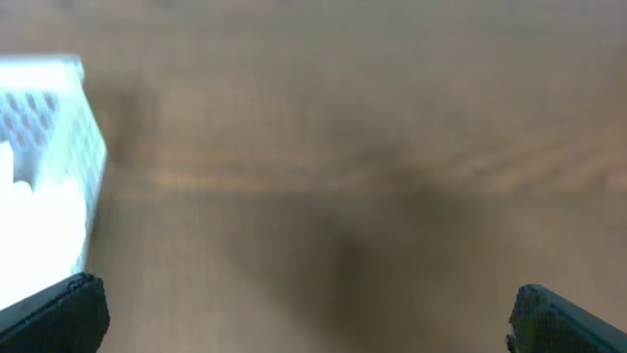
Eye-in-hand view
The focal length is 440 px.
> distance camera the spot at pixel column 134, row 66
(A) 225 mm (B) 421 mm
(B)
> Which one's nearer, the spot at pixel column 332, row 157 or the spot at pixel column 58, row 85?
(A) the spot at pixel column 332, row 157 (B) the spot at pixel column 58, row 85
(B)
> How far back from the lens is the spot at pixel column 118, row 168?
(A) 1752 mm (B) 1033 mm (C) 609 mm (D) 359 mm
(D)
